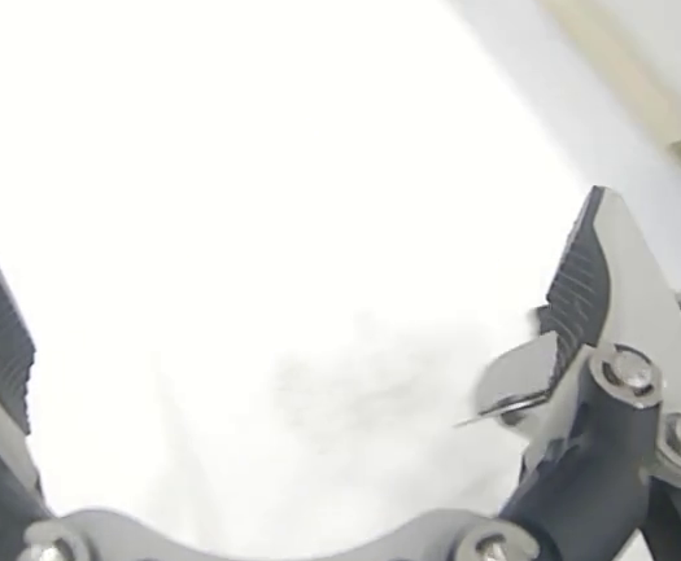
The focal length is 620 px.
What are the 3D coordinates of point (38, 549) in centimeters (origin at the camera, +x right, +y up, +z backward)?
(-3.1, -2.8, -6.6)

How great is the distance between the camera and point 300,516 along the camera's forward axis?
37.4 centimetres

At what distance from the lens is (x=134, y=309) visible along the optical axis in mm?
353

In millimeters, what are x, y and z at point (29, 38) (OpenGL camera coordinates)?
(-202, 155, -368)

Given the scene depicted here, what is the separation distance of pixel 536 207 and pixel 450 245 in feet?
0.539

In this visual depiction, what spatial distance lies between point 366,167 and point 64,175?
25.4cm

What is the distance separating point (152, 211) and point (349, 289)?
153 mm

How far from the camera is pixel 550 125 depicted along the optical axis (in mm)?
2404

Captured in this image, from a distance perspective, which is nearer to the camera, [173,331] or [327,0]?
[173,331]

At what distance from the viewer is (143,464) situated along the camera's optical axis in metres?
0.329

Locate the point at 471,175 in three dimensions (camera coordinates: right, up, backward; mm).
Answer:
(128, 102, -611)

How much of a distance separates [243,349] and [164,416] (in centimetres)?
6.4

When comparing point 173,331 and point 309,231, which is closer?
point 173,331

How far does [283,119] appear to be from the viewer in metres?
0.484

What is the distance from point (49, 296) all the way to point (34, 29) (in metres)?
0.185

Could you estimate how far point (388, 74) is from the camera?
1.960 feet

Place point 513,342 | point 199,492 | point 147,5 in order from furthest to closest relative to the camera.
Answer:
point 513,342 → point 147,5 → point 199,492

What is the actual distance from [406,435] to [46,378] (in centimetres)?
23.5

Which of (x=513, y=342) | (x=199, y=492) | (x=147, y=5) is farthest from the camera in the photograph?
(x=513, y=342)

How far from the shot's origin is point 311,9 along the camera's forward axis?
563mm

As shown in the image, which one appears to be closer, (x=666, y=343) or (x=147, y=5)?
(x=666, y=343)

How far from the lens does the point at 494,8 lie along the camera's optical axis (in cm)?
255.8

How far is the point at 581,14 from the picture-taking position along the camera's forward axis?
290.0cm
